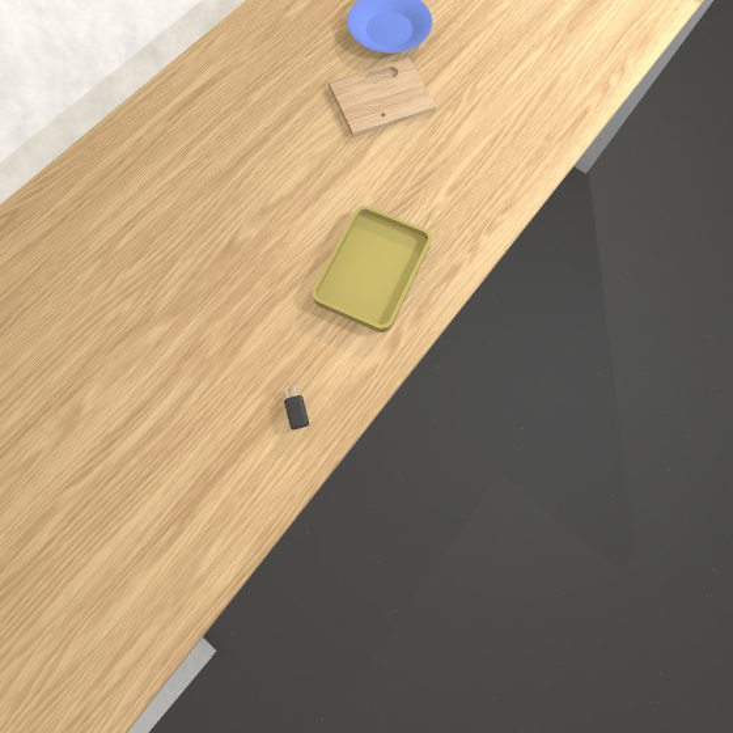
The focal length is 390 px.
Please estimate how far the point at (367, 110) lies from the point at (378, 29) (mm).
194

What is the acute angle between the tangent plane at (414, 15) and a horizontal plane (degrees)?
24

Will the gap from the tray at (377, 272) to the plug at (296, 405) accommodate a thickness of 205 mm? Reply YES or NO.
NO.

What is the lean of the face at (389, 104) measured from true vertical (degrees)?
90

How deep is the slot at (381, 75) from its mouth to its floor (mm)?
6

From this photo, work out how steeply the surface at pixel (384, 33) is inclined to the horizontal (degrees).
0

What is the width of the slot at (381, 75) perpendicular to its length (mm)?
27

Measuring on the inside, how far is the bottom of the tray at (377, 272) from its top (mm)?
12

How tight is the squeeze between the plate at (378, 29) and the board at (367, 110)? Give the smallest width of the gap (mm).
10

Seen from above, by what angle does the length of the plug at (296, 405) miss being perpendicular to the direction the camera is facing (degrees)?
74

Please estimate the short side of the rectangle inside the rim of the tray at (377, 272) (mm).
116

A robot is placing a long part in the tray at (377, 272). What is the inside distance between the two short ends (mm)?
165

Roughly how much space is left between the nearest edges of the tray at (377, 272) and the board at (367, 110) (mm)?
148

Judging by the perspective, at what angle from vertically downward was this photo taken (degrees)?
15

